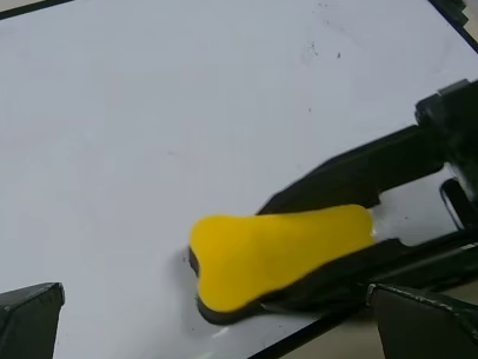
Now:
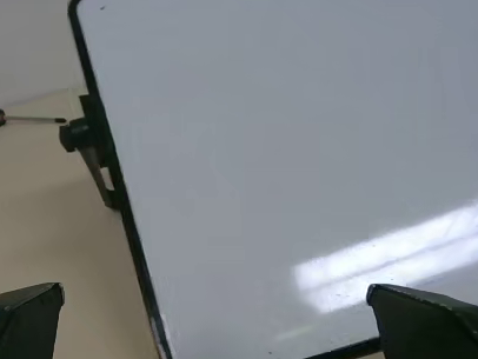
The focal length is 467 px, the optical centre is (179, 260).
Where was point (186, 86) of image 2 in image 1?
[14, 134]
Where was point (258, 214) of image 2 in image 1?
[103, 257]
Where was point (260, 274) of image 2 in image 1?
[112, 319]
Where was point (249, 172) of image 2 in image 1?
[89, 214]
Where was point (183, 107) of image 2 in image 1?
[12, 156]
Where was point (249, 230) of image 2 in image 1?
[95, 274]
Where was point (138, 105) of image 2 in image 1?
out of view
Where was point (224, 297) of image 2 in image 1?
[76, 350]
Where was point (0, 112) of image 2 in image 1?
out of view
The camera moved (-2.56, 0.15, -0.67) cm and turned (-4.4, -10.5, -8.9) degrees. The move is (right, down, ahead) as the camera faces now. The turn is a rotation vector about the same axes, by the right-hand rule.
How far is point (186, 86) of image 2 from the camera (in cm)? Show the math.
Match in image 1: (14, 134)
Lens distortion: small
Corrected for the turn = (14, 134) rotated by (4.4, 10.5, 8.9) degrees = (126, 84)
Parallax in x = 126 - 186 = -60 px
Pixels from centre = 126 - 179 = -53 px
Depth = (focal length * move right - pixels from centre * move ahead) / parallax = (467 * (-2.56) - (-53) * (-0.67)) / (-60) = (-1195.52 - 35.51) / (-60) = -1231.03 / (-60) = 20.5 cm
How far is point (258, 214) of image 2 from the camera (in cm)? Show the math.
Match in image 1: (103, 257)
Lens distortion: small
Corrected for the turn = (103, 257) rotated by (4.4, 10.5, 8.9) degrees = (193, 216)
Parallax in x = 193 - 258 = -65 px
Pixels from centre = 193 - 179 = 14 px
Depth = (focal length * move right - pixels from centre * move ahead) / parallax = (467 * (-2.56) - 14 * (-0.67)) / (-65) = (-1195.52 - (-9.38)) / (-65) = -1186.14 / (-65) = 18.2 cm
